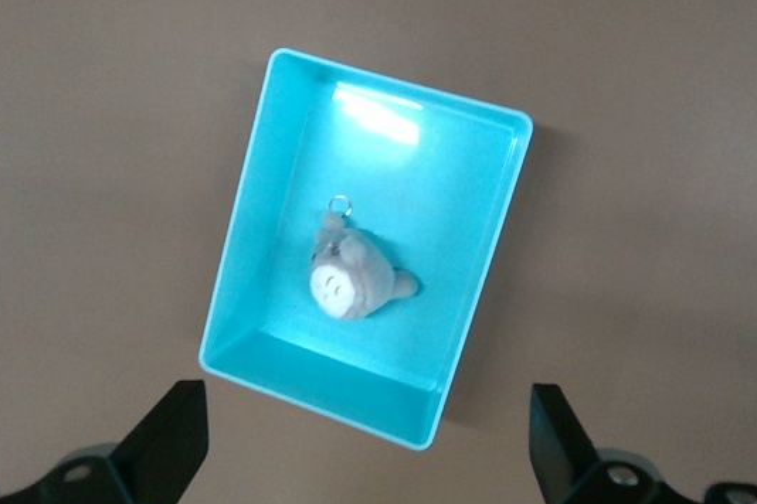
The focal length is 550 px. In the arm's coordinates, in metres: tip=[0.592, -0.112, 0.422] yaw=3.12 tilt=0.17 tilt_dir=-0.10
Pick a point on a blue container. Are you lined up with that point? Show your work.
Blue container: at (424, 159)
Spot straight below the gripper: (462, 235)
Gap right in the image: about -0.039 m
Gap up in the image: about 0.080 m
Image right, in the arm's axes = (cos(yaw), sin(yaw)) = (cos(3.12), sin(3.12)) = (-1.000, 0.022)
Image up, in the arm's axes = (-sin(yaw), cos(yaw)) = (-0.022, -1.000)
Move = gap right * image right + gap up * image up = -0.039 * (-1.000, 0.022) + 0.080 * (-0.022, -1.000) = (0.037, -0.081) m
Goal = tip + move = (0.592, -0.112) + (0.037, -0.081) = (0.629, -0.193) m
Distance to move = sqrt(0.037^2 + (-0.081)^2) = 0.089 m
Lined up (within 0.02 m)? 0.089 >= 0.02, so no
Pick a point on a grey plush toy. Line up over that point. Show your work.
Grey plush toy: at (352, 278)
Spot straight below the gripper: (462, 235)
Gap right in the image: about -0.100 m
Gap up in the image: about -0.033 m
Image right, in the arm's axes = (cos(yaw), sin(yaw)) = (cos(3.12), sin(3.12)) = (-1.000, 0.022)
Image up, in the arm's axes = (-sin(yaw), cos(yaw)) = (-0.022, -1.000)
Move = gap right * image right + gap up * image up = -0.100 * (-1.000, 0.022) + (-0.033) * (-0.022, -1.000) = (0.101, 0.031) m
Goal = tip + move = (0.592, -0.112) + (0.101, 0.031) = (0.693, -0.081) m
Distance to move = sqrt(0.101^2 + 0.031^2) = 0.106 m
Lined up before moving (within 0.02 m)? 0.106 >= 0.02, so no
